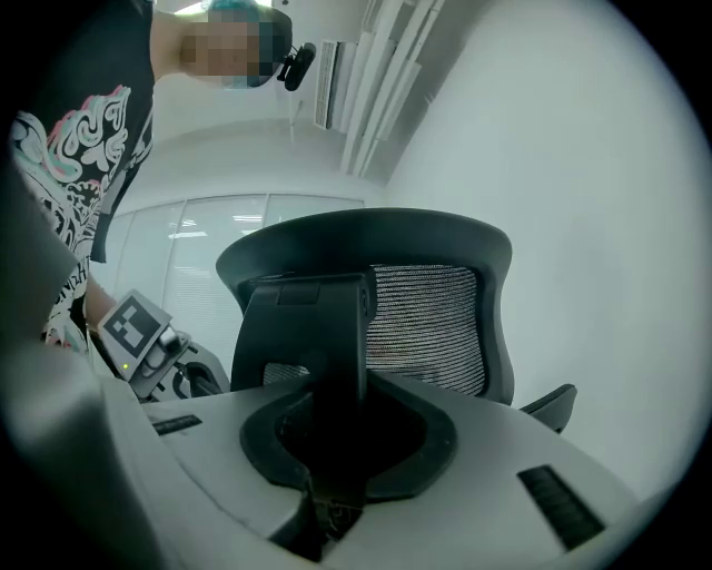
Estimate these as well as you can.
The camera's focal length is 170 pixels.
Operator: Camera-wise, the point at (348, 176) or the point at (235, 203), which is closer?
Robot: The point at (235, 203) is the nearer one.
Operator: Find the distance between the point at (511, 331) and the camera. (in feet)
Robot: I'd say 1.7 ft.
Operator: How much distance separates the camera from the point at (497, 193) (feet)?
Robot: The depth is 1.9 ft.
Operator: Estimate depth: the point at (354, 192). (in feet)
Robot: 5.8 ft, roughly.
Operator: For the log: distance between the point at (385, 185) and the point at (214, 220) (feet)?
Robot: Around 6.6 ft.
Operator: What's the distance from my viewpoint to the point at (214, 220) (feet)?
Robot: It's 4.6 ft away.
